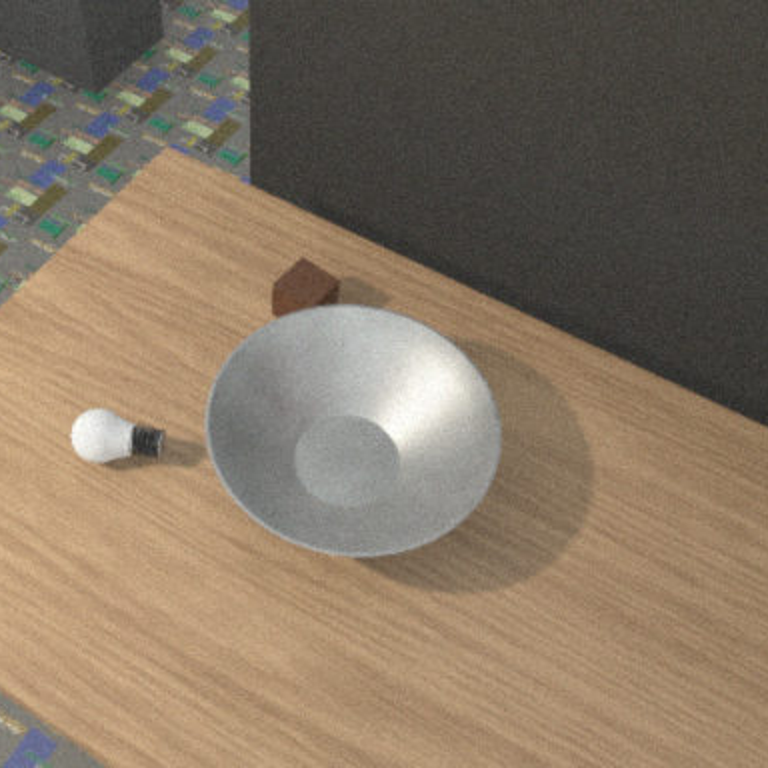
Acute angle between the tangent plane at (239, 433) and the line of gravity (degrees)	48
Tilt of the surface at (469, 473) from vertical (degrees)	45
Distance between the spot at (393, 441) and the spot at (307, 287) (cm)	16.2
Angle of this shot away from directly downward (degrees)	35
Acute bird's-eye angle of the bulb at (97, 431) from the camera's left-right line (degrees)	5
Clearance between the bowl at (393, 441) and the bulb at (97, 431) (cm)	4.8
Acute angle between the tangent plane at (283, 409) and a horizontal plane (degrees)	38
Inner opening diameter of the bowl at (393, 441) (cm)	23.2
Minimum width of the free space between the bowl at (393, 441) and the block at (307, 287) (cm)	2.6
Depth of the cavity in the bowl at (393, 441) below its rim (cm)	6.4
